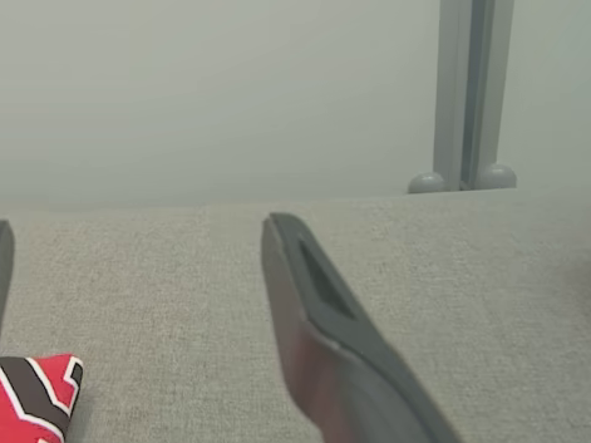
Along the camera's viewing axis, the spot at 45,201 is 0.730 metres out.
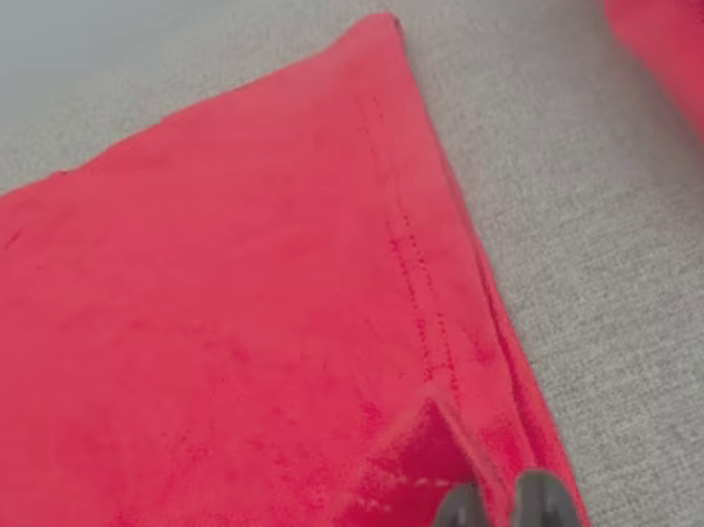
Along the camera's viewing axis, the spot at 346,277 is 0.205 metres out.
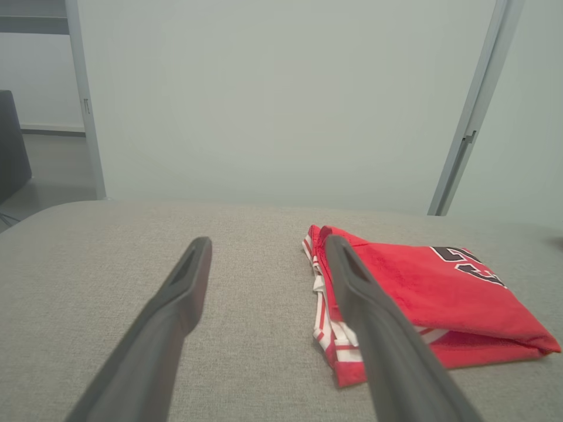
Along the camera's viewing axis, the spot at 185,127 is 0.707 metres out.
